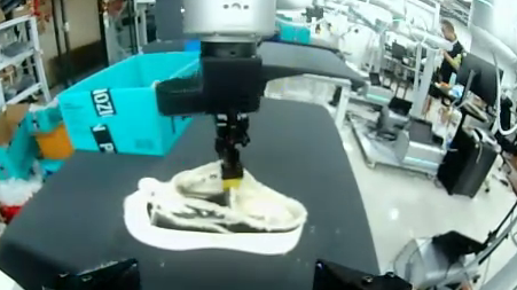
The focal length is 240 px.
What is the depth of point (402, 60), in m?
2.46
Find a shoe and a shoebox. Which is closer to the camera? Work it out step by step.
Shoe: at (181, 213), depth: about 30.4 cm
Shoebox: at (110, 112), depth: about 46.4 cm
Depths: 30.4 < 46.4
Closer to the camera: shoe
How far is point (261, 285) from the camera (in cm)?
29.1
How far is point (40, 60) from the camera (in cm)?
153.6
